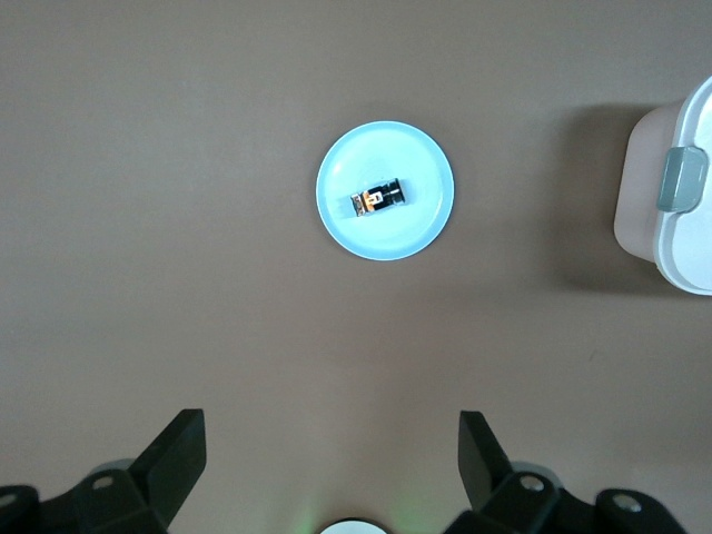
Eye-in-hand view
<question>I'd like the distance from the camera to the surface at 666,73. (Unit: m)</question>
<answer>approx. 0.558 m</answer>
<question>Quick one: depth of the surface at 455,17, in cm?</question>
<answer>approx. 55.1 cm</answer>
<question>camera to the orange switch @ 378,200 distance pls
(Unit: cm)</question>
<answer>approx. 56.5 cm</answer>
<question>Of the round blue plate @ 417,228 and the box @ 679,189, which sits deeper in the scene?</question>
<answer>the round blue plate</answer>
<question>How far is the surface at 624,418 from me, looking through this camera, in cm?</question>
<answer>approx. 66.0 cm</answer>
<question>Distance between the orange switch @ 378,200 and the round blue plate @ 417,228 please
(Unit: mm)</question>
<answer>approx. 75 mm</answer>
